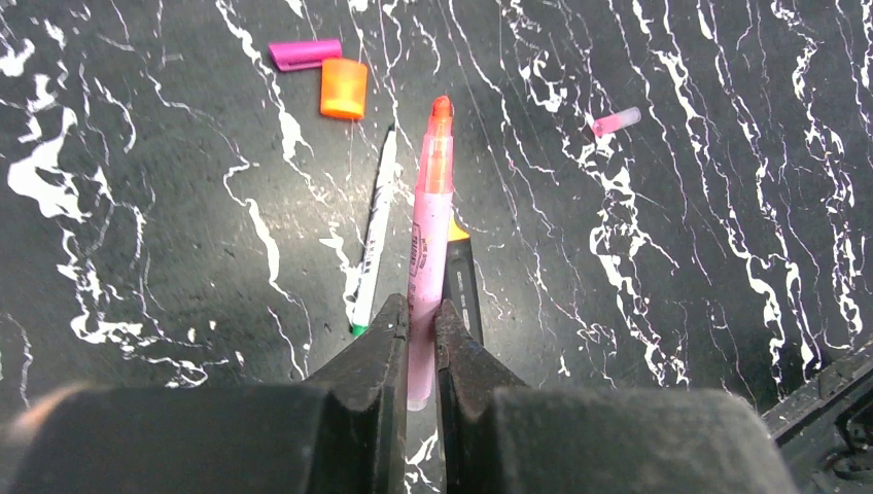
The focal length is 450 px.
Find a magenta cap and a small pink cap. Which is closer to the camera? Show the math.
Magenta cap: at (306, 54), depth ≈ 26.1 cm
Small pink cap: at (616, 122), depth ≈ 34.2 cm
Depths: 26.1 < 34.2
Answer: magenta cap
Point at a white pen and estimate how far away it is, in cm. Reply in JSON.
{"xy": [374, 232], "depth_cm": 27.2}
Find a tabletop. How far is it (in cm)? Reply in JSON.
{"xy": [155, 258], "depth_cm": 24.0}
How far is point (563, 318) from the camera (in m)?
0.324
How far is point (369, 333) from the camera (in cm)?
10.7
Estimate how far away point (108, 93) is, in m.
0.236
